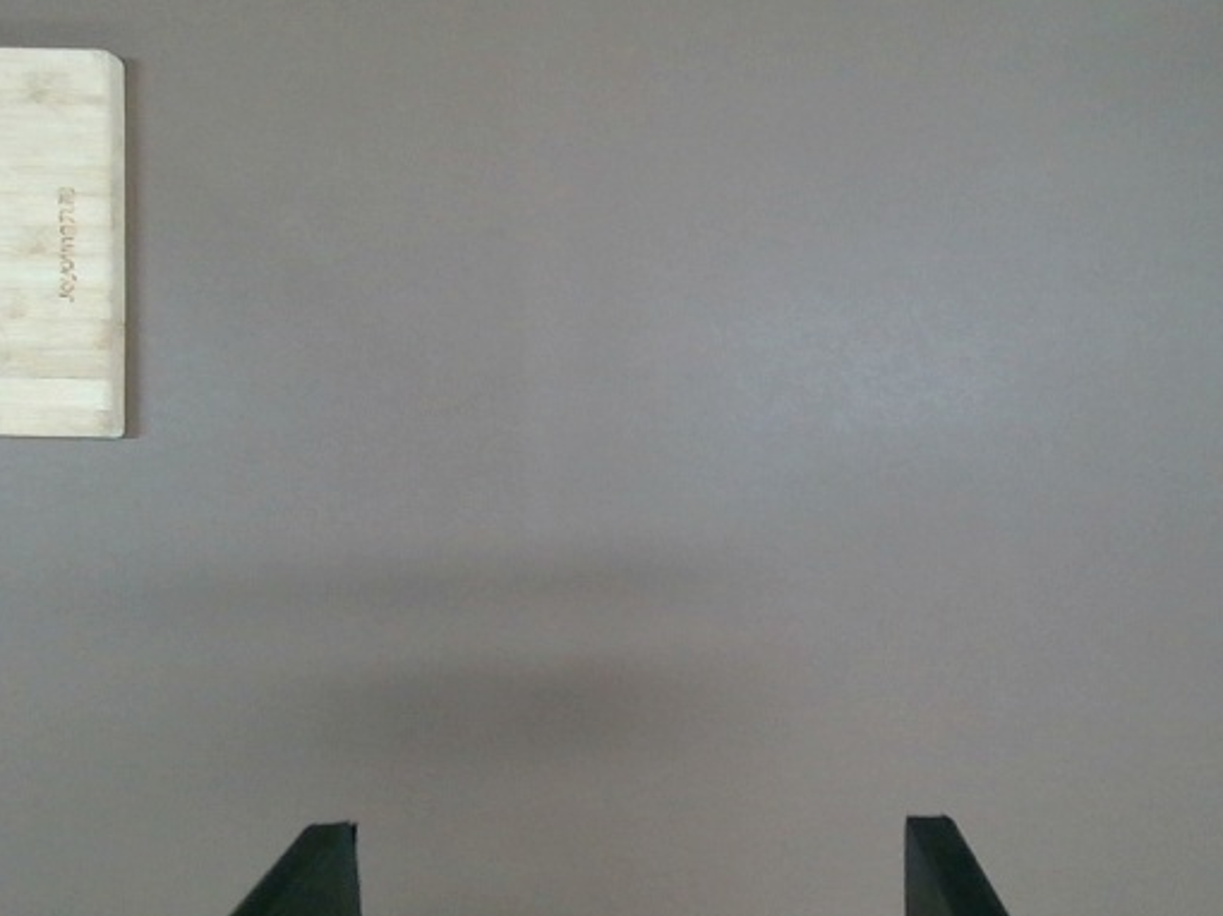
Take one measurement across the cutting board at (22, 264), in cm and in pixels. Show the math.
Physical span ≈ 23.3 cm
Edge pixels: (22, 51), (22, 435)
Span in pixels = 435 - 51 = 384 px
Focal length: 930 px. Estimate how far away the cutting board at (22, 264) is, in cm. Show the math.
Distance from the camera = focal length * physical span / span in pixels = 930 * 23.3 / 384 = 56.4 cm
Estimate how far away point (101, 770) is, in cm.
59.5
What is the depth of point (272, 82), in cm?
57.2
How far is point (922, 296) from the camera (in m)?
0.571
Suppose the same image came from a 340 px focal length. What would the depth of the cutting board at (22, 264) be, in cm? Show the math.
Distance from the camera = focal length * physical span / span in pixels = 340 * 23.3 / 384 = 20.6 cm
